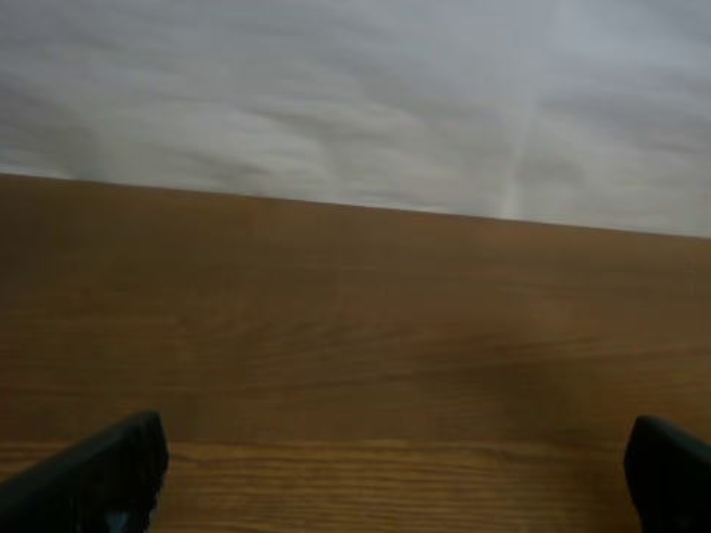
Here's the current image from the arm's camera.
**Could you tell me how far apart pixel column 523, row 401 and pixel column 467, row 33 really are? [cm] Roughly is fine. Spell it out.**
Forty-two centimetres

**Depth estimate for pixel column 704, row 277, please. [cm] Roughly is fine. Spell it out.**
Fifty-eight centimetres

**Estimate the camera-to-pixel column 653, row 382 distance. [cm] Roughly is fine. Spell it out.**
Thirty-nine centimetres

